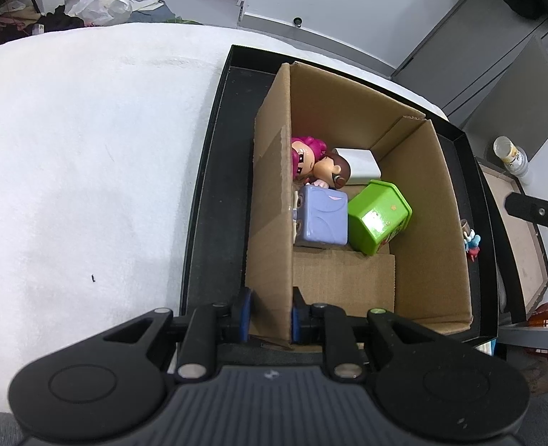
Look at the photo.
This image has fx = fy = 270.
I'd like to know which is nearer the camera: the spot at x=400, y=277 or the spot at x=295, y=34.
the spot at x=400, y=277
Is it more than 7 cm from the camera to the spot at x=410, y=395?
nope
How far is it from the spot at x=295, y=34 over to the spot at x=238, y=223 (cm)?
129.8 cm
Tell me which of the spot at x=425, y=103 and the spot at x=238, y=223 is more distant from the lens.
the spot at x=425, y=103
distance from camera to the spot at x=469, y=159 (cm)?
36.2 cm
